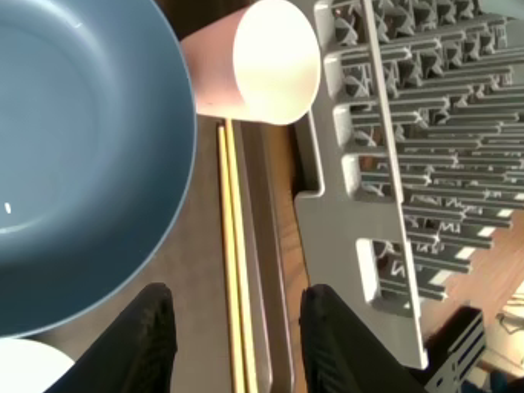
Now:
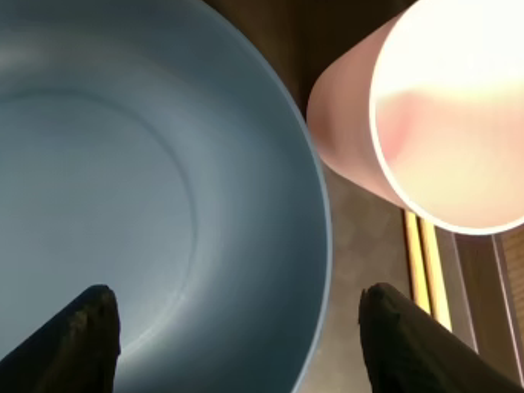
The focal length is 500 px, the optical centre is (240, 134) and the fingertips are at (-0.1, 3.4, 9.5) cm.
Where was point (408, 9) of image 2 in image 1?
[248, 8]
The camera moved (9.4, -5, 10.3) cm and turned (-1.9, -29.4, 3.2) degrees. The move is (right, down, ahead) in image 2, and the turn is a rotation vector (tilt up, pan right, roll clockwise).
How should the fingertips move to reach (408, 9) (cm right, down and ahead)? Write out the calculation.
In image 1: (248, 8)
Lens distortion: small
Without the rotation = (248, 8) rotated by (1.9, 29.4, -3.2) degrees = (524, -40)
Disparity in x = 524 - 408 = 116 px
Pixels from centre = 524 - 240 = 284 px
Depth = (focal length · move right - pixels from centre · move ahead) / disparity = (500 · 9.4 - 284 · 10.3) / 116 = (4700 - 2925.2) / 116 = 1774.8 / 116 = 15.3 cm
Right of the camera = (x - centre x) · depth / focal length = (408 - 240) · 15.3 / 500 = 5.1 cm
Down from the camera = (y - centre y) · depth / focal length = (9 - 134) · 15.3 / 500 = -3.8 cm
Offset = (right, down, depth) - fingertips = (5.1, -3.8, 15.3) - (-0.1, 3.4, 9.5) = (5.2, -7.2, 5.8) cm
Would closing now pinch that exact spot? no
